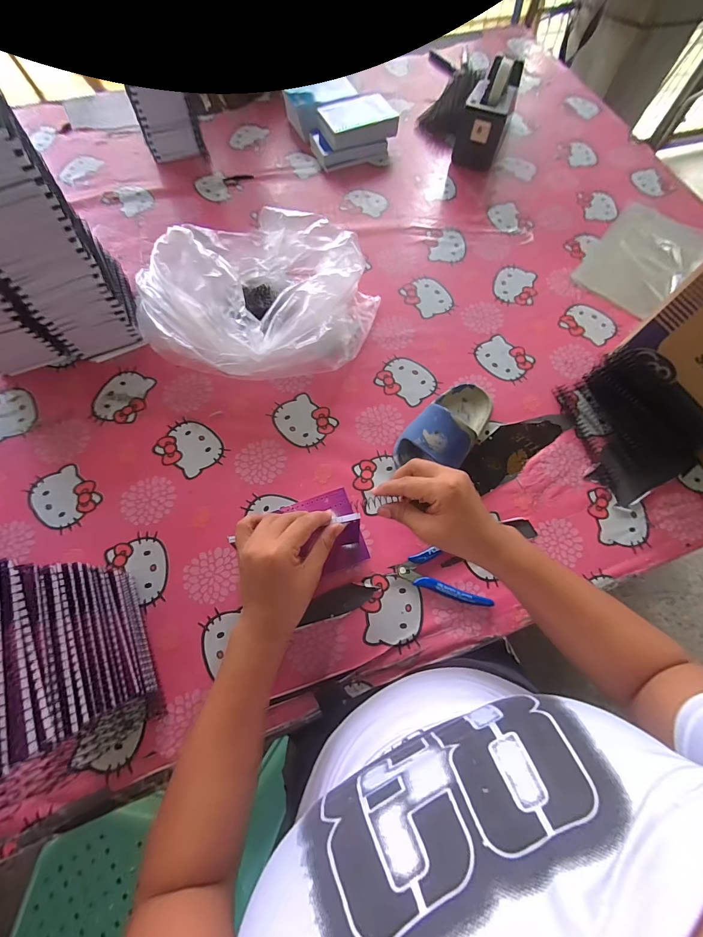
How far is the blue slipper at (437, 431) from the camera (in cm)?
48.0
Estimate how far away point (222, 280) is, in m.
0.45
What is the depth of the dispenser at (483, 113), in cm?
69.2
